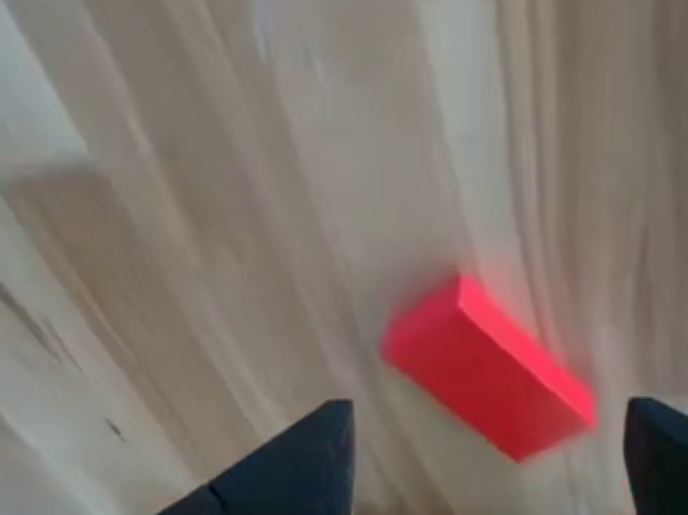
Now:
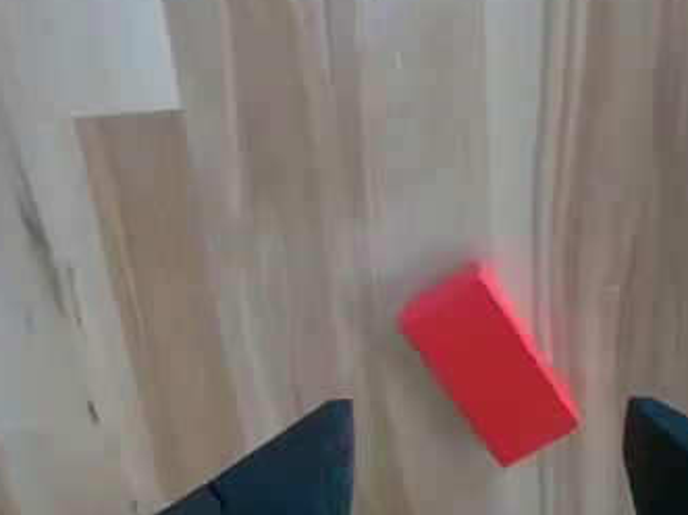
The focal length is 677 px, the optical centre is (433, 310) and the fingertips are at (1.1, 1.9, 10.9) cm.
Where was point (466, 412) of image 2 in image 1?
[467, 418]
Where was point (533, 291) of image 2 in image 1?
[529, 289]
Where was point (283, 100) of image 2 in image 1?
[201, 135]
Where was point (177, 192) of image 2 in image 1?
[123, 242]
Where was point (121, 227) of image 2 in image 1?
[81, 281]
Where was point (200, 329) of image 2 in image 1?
[188, 356]
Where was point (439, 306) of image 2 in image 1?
[422, 324]
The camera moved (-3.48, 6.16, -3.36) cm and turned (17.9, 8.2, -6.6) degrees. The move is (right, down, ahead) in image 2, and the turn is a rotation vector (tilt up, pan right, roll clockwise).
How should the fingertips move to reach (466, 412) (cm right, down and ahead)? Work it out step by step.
Same point in image 1: (467, 418)
Lens distortion: small
Corrected for the turn = (467, 418) rotated by (-17.9, -8.2, 6.6) degrees = (340, 653)
Shift in y = 653 - 412 = 241 px
Pixels from centre = 653 - 310 = 343 px
Depth = (focal length × move down - pixels from centre × move ahead) / shift = (677 × 6.16 - 343 × (-3.36)) / 241 = (4170.32 - (-1152.48)) / 241 = 5322.8 / 241 = 22.1 cm
Right of the camera = (x - centre x) × depth / focal length = (466 - 433) × 22.1 / 677 = 1.1 cm
Down from the camera = (y - centre y) × depth / focal length = (412 - 310) × 22.1 / 677 = 3.3 cm
Offset = (right, down, depth) - fingertips = (1.1, 3.3, 22.1) - (1.1, 1.9, 10.9) = (0.0, 1.4, 11.2) cm
Would the fingertips close on that exact spot? no
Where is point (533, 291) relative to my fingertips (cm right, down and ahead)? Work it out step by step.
Same point in image 1: (529, 289)
Lens distortion: small
Corrected for the turn = (529, 289) rotated by (-17.9, -8.2, 6.6) degrees = (422, 511)
Shift in y = 511 - 291 = 220 px
Pixels from centre = 511 - 310 = 201 px
Depth = (focal length × move down - pixels from centre × move ahead) / shift = (677 × 6.16 - 201 × (-3.36)) / 220 = (4170.32 - (-675.36)) / 220 = 4845.68 / 220 = 22.0 cm
Right of the camera = (x - centre x) × depth / focal length = (533 - 433) × 22.0 / 677 = 3.2 cm
Down from the camera = (y - centre y) × depth / focal length = (291 - 310) × 22.0 / 677 = -0.6 cm
Offset = (right, down, depth) - fingertips = (3.2, -0.6, 22.0) - (1.1, 1.9, 10.9) = (2.1, -2.5, 11.1) cm
Would the fingertips close on that exact spot? no
